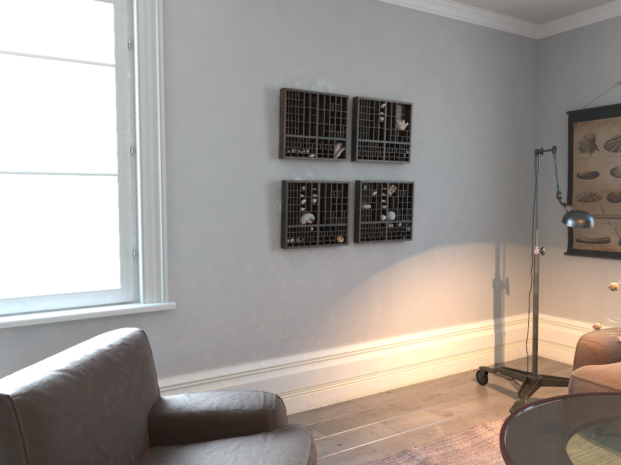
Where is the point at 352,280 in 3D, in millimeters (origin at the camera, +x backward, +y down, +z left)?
(-3571, 339, -276)

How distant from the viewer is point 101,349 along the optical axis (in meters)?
1.92

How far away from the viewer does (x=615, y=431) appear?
191 cm

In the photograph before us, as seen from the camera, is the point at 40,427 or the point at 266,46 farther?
the point at 266,46

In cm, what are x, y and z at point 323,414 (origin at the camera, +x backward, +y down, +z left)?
(-331, 114, -8)

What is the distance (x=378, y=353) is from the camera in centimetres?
368

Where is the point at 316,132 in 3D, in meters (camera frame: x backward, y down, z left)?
(-3.30, -0.59, -0.04)

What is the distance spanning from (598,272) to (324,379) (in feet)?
7.54

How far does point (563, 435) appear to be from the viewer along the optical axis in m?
1.88

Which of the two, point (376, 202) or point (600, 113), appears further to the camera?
point (600, 113)

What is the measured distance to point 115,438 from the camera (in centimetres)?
183

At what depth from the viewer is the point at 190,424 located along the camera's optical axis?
2.06m

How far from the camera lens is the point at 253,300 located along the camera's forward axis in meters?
3.19

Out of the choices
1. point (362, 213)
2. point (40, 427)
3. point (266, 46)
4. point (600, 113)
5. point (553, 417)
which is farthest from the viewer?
point (600, 113)

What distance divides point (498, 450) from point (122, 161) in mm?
2451

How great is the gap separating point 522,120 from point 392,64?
142 cm

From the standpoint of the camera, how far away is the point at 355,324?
3.60 meters

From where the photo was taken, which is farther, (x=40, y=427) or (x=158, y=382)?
(x=158, y=382)

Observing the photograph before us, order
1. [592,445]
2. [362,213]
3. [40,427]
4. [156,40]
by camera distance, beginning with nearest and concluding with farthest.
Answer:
[40,427]
[592,445]
[156,40]
[362,213]

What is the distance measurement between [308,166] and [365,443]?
5.40 feet

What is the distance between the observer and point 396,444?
9.49 feet

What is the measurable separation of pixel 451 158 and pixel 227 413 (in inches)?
106

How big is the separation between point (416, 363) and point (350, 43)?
225cm
